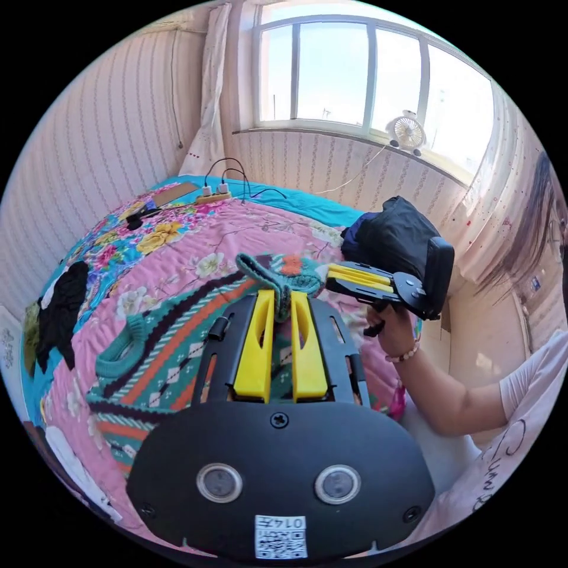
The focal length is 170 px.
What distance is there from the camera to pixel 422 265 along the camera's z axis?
16.10 inches

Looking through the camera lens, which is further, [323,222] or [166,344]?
[323,222]

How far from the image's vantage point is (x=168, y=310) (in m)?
0.424

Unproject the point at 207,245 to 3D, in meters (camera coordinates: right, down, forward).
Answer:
(-0.308, -0.179, 0.609)

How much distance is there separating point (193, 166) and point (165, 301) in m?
1.747

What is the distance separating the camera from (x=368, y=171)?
110.2cm

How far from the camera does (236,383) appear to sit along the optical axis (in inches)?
2.48

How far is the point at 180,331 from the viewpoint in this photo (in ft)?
1.289

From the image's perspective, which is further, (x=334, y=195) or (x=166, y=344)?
(x=334, y=195)

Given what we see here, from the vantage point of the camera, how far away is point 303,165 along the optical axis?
4.384ft

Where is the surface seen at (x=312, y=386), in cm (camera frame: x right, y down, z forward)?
(1.1, 4.0, 6.3)

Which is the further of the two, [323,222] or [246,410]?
[323,222]

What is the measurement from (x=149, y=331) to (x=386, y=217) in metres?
0.797

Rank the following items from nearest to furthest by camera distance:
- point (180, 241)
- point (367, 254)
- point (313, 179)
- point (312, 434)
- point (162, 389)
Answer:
1. point (312, 434)
2. point (162, 389)
3. point (367, 254)
4. point (180, 241)
5. point (313, 179)

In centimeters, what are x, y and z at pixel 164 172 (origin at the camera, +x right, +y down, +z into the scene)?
(-133.4, -129.9, 126.0)

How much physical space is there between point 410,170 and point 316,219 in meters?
1.069

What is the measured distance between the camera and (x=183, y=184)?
1.139 metres

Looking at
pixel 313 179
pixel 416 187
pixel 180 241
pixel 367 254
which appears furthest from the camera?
pixel 313 179

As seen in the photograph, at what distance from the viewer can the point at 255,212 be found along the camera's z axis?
77.2 cm

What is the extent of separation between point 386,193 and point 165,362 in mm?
1788

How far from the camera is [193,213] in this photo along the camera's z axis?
807 millimetres

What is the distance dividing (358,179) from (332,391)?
1.658 meters

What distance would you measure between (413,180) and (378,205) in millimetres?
408
